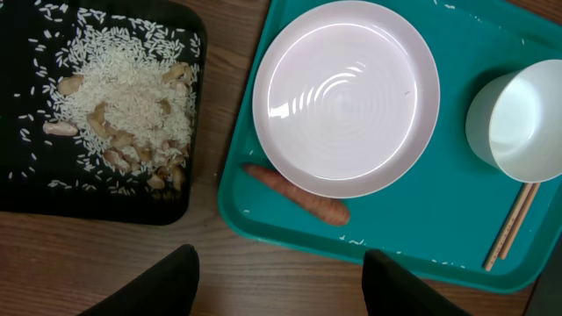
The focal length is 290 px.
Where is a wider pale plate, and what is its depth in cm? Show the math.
Pixel: (346, 88)
Edges: (253, 99), (439, 99)
Span in the image = 439 - 253 = 186 px
Physical span ≈ 18.8 cm
Distance = focal length × physical span / span in the image = 290 × 18.8 / 186 = 29.3 cm
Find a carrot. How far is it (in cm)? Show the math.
Pixel: (327, 207)
Edges: (247, 172), (349, 219)
Span in the image = √((349 - 247)² + (219 - 172)²) = 112 px
Physical span ≈ 11.6 cm
Distance = focal length × physical span / span in the image = 290 × 11.6 / 112 = 30.0 cm
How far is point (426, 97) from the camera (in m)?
0.29
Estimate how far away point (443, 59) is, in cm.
29.8
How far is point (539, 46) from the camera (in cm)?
30.9
